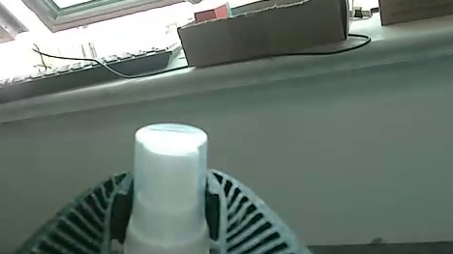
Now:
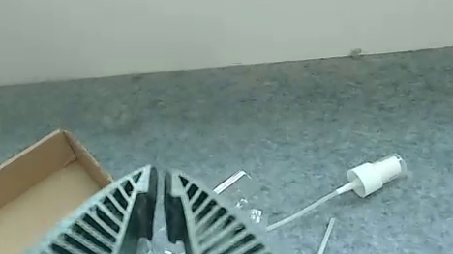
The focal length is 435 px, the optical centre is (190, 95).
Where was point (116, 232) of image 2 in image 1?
on the gripper
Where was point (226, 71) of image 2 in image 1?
hidden
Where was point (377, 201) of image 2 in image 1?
out of view
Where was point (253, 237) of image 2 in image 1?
on the gripper
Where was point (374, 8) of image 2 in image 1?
[388, 202]
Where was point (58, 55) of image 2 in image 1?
hidden
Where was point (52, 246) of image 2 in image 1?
on the gripper
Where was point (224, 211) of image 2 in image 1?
on the gripper
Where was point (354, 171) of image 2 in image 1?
out of view
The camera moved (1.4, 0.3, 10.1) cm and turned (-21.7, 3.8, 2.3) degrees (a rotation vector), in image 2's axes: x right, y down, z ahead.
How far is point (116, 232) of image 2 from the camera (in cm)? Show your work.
Same point in image 1: it moves with the camera, so can't triangulate
Depth ~ 10.5 cm
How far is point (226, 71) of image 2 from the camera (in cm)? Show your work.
Same point in image 1: hidden, so can't triangulate
Depth ~ 52.3 cm
